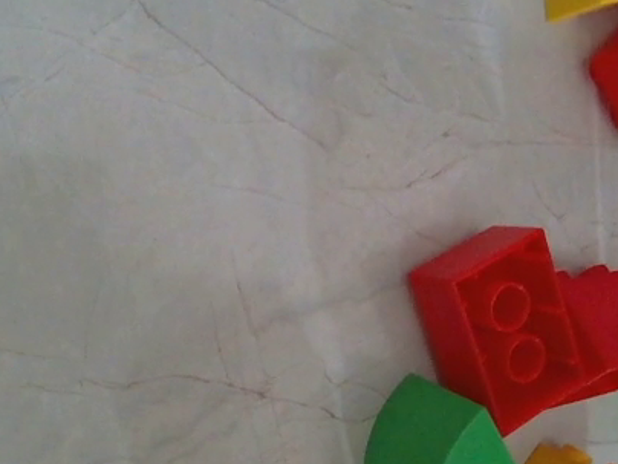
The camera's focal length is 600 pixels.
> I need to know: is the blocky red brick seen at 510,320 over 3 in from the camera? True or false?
true
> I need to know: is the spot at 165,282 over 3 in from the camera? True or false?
true
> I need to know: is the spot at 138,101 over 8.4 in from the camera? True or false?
false
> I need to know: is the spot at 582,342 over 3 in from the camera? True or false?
true
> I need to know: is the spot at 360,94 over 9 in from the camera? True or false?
false
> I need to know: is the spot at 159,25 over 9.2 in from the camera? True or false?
false
